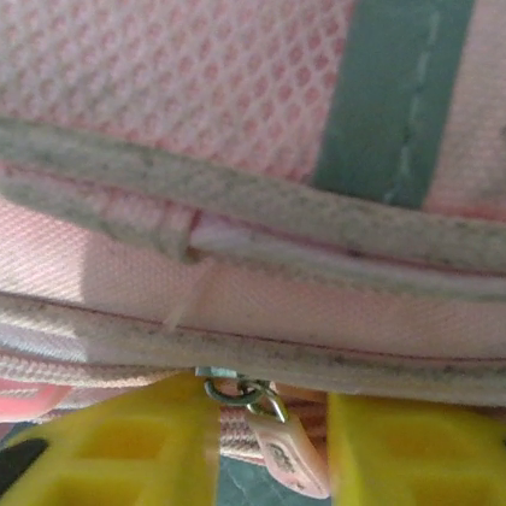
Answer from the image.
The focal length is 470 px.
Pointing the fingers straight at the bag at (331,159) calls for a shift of 1 centimetre right and 5 centimetres up.
